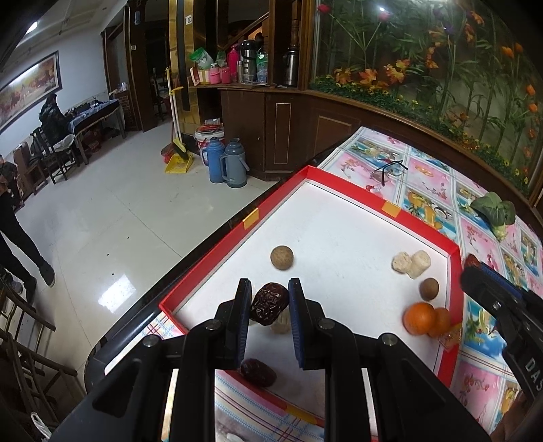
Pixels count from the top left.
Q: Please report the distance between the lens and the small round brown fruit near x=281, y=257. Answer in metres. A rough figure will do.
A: 0.19 metres.
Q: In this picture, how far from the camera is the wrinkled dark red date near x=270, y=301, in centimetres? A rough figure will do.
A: It's 11 centimetres away.
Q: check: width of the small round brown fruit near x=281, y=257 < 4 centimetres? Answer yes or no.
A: yes
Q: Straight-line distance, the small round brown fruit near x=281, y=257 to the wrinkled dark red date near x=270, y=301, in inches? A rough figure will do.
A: I get 3 inches.
